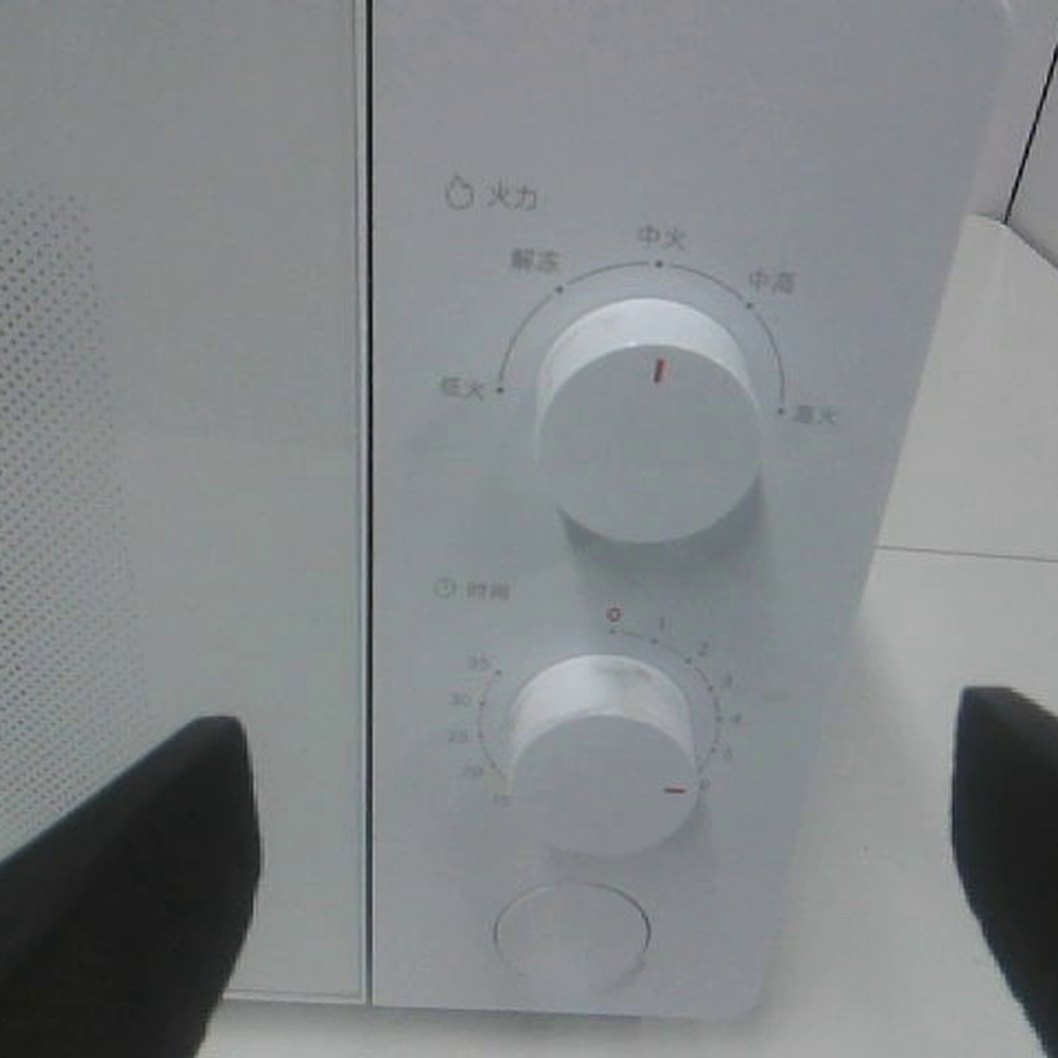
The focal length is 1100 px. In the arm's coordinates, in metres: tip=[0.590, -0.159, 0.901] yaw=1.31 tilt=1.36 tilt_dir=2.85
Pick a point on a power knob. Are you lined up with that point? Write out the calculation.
Power knob: at (657, 422)
Where the gripper would land, going straight down: below the picture
Error right in the picture ≈ 0.005 m
Error up in the picture ≈ 0.075 m
Picture right, in the arm's axes = (cos(yaw), sin(yaw)) = (cos(1.31), sin(1.31)) = (0.258, 0.966)
Picture up, in the arm's axes = (-sin(yaw), cos(yaw)) = (-0.966, 0.258)
Move = error right × picture right + error up × picture up = 0.005 × (0.258, 0.966) + 0.075 × (-0.966, 0.258) = (-0.071, 0.024) m
Goal = tip + move = (0.590, -0.159) + (-0.071, 0.024) = (0.519, -0.135) m
Distance to move = √((-0.071)² + 0.024²) = 0.075 m
Lined up (within 0.02 m)? 0.075 ≥ 0.02, so no
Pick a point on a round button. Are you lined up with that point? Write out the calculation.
Round button: at (574, 933)
Where the gripper would land, going straight down: below the picture
Error right in the picture ≈ 0.018 m
Error up in the picture ≈ 0.081 m
Picture right, in the arm's axes = (cos(yaw), sin(yaw)) = (cos(1.31), sin(1.31)) = (0.258, 0.966)
Picture up, in the arm's axes = (-sin(yaw), cos(yaw)) = (-0.966, 0.258)
Move = error right × picture right + error up × picture up = 0.018 × (0.258, 0.966) + 0.081 × (-0.966, 0.258) = (-0.074, 0.038) m
Goal = tip + move = (0.590, -0.159) + (-0.074, 0.038) = (0.516, -0.121) m
Distance to move = √((-0.074)² + 0.038²) = 0.083 m
Lined up (within 0.02 m)? 0.083 ≥ 0.02, so no
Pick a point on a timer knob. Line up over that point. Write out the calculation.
Timer knob: at (598, 752)
Where the gripper would land, going straight down: below the picture
Error right in the picture ≈ 0.008 m
Error up in the picture ≈ 0.070 m
Picture right, in the arm's axes = (cos(yaw), sin(yaw)) = (cos(1.31), sin(1.31)) = (0.258, 0.966)
Picture up, in the arm's axes = (-sin(yaw), cos(yaw)) = (-0.966, 0.258)
Move = error right × picture right + error up × picture up = 0.008 × (0.258, 0.966) + 0.070 × (-0.966, 0.258) = (-0.066, 0.026) m
Goal = tip + move = (0.590, -0.159) + (-0.066, 0.026) = (0.524, -0.133) m
Distance to move = √((-0.066)² + 0.026²) = 0.071 m
Lined up to begin with (within 0.02 m)? 0.071 ≥ 0.02, so no
